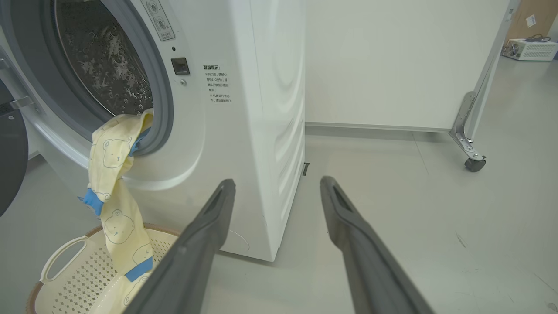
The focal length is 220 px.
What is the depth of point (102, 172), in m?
0.394
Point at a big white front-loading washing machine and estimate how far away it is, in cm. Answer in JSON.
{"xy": [198, 59], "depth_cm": 25.3}
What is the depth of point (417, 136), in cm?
88.8
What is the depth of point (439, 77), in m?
0.726
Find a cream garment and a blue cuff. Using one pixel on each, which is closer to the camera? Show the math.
Cream garment: pixel (109, 199), depth ≈ 42.6 cm
Blue cuff: pixel (144, 266), depth ≈ 48.4 cm
Depths: 42.6 < 48.4
Closer: cream garment
